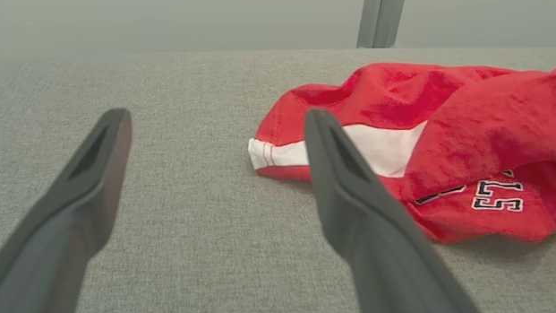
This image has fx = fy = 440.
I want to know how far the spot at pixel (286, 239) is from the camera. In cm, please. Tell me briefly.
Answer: The spot at pixel (286, 239) lies at roughly 26.8 centimetres from the camera.
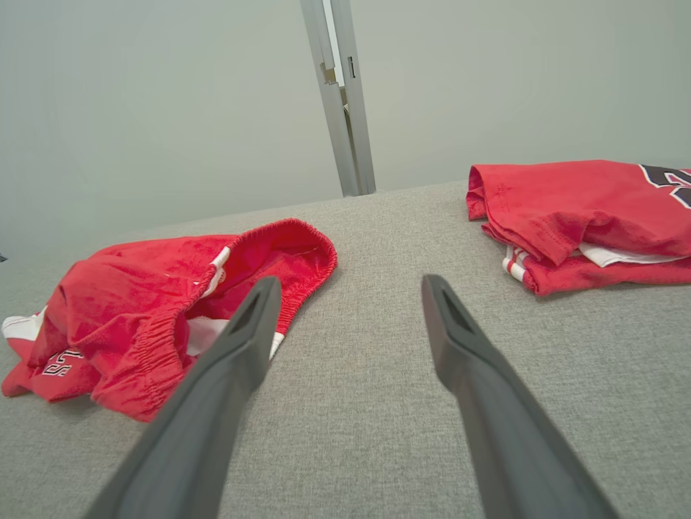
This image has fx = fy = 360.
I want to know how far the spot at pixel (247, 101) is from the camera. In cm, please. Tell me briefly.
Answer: The spot at pixel (247, 101) lies at roughly 68.5 centimetres from the camera.
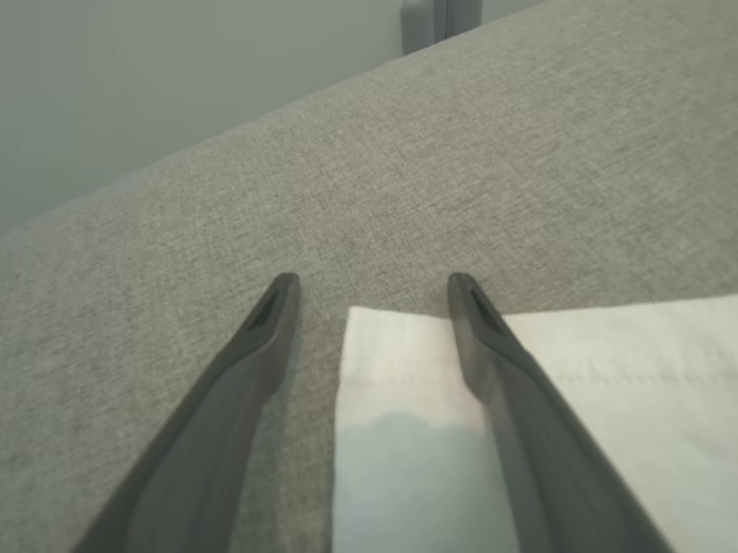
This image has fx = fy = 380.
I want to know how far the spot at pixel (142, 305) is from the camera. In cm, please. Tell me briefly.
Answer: The spot at pixel (142, 305) lies at roughly 11.7 centimetres from the camera.
